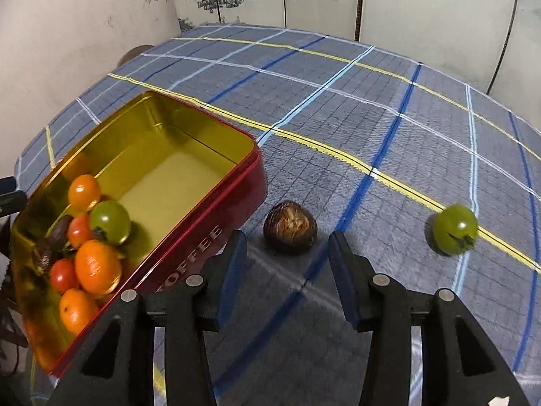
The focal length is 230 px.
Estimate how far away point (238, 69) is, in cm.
32.7
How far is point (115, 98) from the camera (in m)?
0.319
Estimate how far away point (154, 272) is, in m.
0.098
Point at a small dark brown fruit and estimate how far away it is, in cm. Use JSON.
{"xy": [288, 226], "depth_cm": 13.8}
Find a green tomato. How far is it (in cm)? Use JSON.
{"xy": [108, 218], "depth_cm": 13.1}
